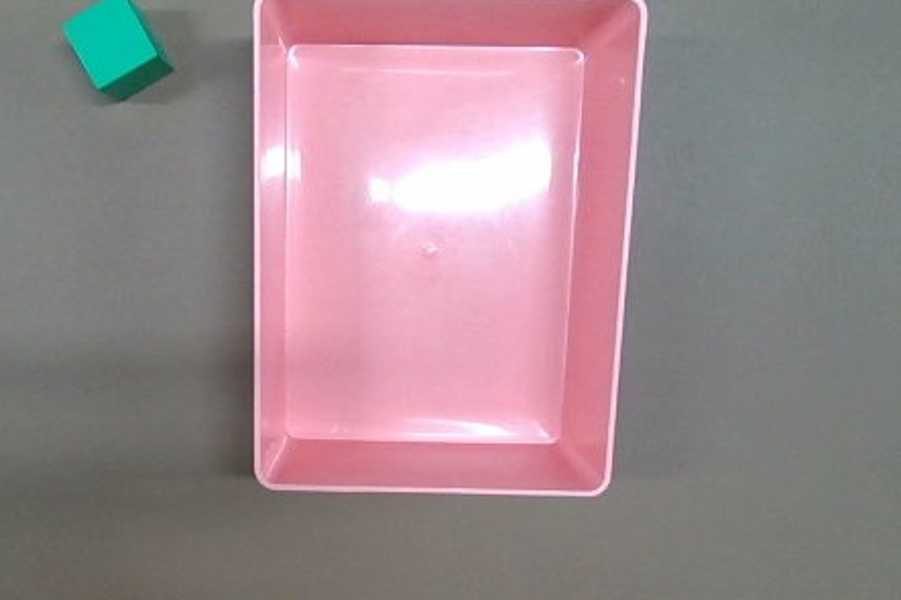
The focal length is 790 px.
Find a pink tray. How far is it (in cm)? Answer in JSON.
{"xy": [444, 153], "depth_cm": 58.8}
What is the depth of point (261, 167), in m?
0.512
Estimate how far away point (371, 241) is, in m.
0.602
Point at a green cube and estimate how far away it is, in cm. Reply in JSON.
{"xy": [125, 60], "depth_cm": 53.6}
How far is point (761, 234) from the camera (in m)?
0.594
